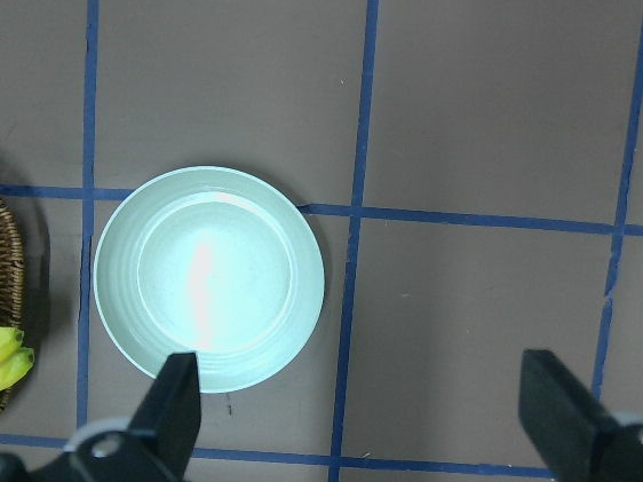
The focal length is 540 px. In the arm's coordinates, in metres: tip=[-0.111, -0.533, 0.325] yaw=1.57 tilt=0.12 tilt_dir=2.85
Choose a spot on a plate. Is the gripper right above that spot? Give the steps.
Plate: at (211, 268)
Spot straight below the gripper: (329, 243)
Offset right in the image ≈ -0.107 m
Offset up in the image ≈ -0.020 m
Image right, in the arm's axes = (cos(yaw), sin(yaw)) = (cos(1.57), sin(1.57)) = (0.001, 1.000)
Image up, in the arm's axes = (-sin(yaw), cos(yaw)) = (-1.000, 0.001)
Move = offset right × image right + offset up × image up = -0.107 × (0.001, 1.000) + (-0.020) × (-1.000, 0.001) = (0.020, -0.107) m
Goal = tip + move = (-0.111, -0.533) + (0.020, -0.107) = (-0.091, -0.640) m
Length of the move = √(0.020² + (-0.107)²) = 0.109 m
Lined up (within 0.02 m)? 0.109 ≥ 0.02, so no
